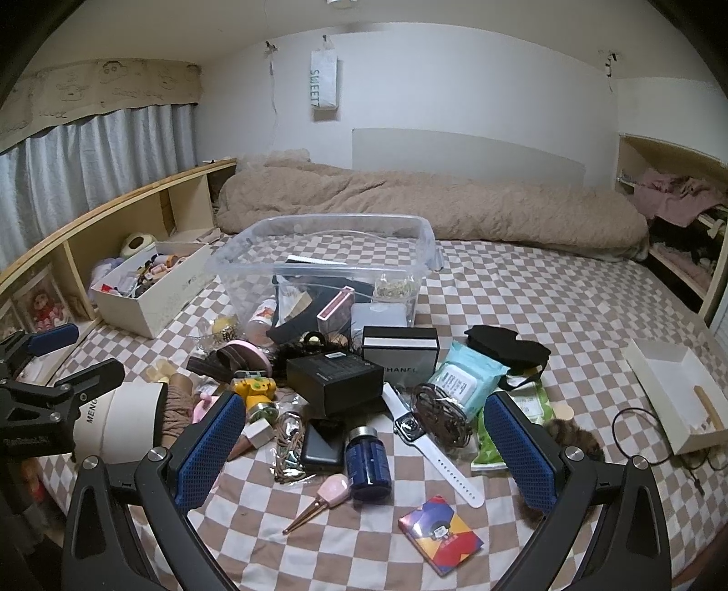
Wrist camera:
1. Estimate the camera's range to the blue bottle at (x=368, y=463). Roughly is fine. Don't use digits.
Twenty-nine centimetres
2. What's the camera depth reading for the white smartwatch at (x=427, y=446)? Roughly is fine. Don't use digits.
Thirty-five centimetres
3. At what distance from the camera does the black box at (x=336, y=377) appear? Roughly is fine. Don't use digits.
Thirty-four centimetres
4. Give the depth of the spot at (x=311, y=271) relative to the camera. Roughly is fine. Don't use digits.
Thirty-eight centimetres
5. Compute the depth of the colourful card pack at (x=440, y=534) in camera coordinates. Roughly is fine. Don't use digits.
Twenty-three centimetres
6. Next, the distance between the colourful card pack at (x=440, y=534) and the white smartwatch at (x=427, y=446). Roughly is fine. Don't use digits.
Thirteen centimetres
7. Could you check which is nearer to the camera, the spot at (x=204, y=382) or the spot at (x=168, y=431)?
The spot at (x=168, y=431)
